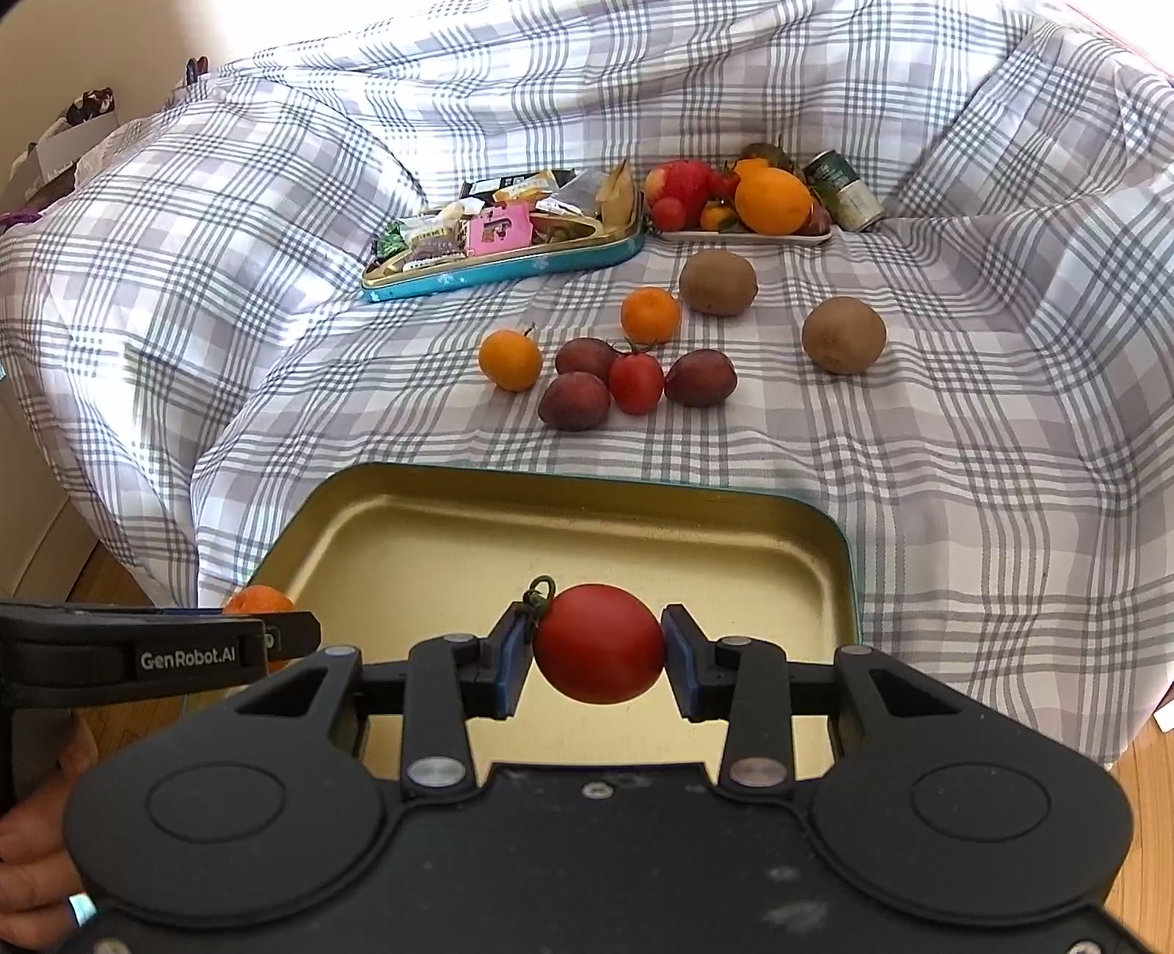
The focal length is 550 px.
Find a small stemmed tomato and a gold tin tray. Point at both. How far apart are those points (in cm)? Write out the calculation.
Small stemmed tomato: at (636, 382), depth ≈ 32.6 cm
Gold tin tray: at (412, 543), depth ≈ 31.2 cm
Difference in the image plane ≈ 16.5 cm
Depth difference = 32.6 - 31.2 = 1.4 cm
Distance = √(difference in the image plane² + depth difference²) = √(16.5² + 1.4²) = 16.6 cm
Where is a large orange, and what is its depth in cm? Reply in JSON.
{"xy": [771, 199], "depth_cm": 43.7}
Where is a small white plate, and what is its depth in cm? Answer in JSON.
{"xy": [748, 237], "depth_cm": 47.9}
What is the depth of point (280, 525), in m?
0.336
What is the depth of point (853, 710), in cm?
7.0
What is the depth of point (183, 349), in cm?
40.2
